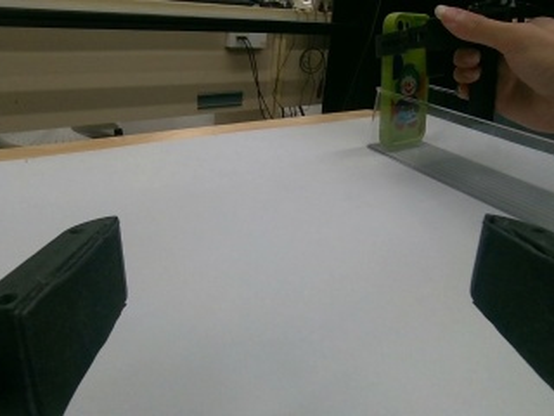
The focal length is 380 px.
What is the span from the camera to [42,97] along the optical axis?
47.87 inches

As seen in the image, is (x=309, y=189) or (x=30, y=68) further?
(x=30, y=68)

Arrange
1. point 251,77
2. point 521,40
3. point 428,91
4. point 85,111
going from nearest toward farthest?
point 521,40 < point 428,91 < point 85,111 < point 251,77

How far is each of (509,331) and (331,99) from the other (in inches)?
60.87

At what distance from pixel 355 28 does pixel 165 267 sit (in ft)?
4.499

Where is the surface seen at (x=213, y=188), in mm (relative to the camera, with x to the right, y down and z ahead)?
(-58, -18, 341)

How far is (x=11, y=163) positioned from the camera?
1.129ft

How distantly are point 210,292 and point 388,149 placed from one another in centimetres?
32.4

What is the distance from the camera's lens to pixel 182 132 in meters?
0.517

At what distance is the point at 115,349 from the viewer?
177 millimetres

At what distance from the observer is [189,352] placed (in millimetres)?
180

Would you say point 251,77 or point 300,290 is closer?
point 300,290

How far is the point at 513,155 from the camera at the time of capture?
35.9 centimetres

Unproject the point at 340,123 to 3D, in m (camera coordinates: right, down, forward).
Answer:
(0.095, -0.127, 0.574)

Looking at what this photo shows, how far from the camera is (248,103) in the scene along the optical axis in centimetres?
167.1

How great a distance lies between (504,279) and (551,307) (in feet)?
0.039

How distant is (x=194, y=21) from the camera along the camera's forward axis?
106.6cm
